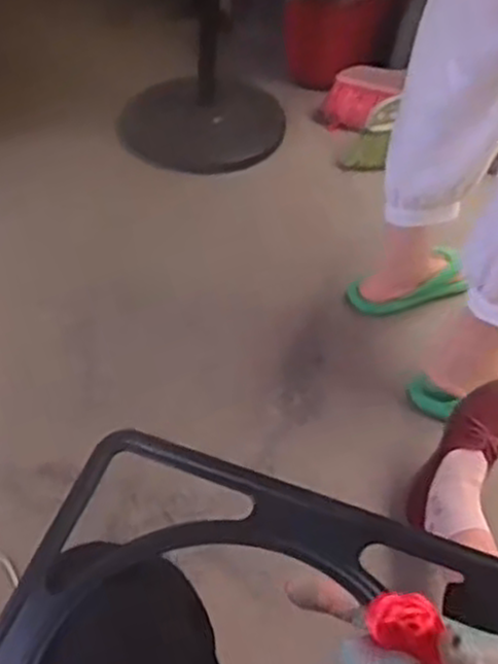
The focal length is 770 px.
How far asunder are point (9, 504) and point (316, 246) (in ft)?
2.625

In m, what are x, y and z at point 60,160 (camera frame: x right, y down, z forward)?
(-0.506, -0.444, 2.042)

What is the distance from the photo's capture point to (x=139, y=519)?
1.122m

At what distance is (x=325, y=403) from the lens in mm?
1324

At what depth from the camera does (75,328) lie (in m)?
1.311

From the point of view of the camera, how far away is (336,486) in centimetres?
125.2

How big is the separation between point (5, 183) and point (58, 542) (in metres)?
1.574

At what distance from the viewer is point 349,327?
144.1 cm

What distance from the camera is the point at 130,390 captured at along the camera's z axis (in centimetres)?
133.0

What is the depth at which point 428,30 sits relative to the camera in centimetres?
119.8

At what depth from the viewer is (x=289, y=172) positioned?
5.921 ft

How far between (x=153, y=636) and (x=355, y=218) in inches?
50.77

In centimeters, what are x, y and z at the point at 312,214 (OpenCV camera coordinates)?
(12.0, -23.2, 166.7)

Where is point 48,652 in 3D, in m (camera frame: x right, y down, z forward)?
(-0.130, 0.209, 0.465)

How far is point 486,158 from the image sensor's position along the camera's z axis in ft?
4.064
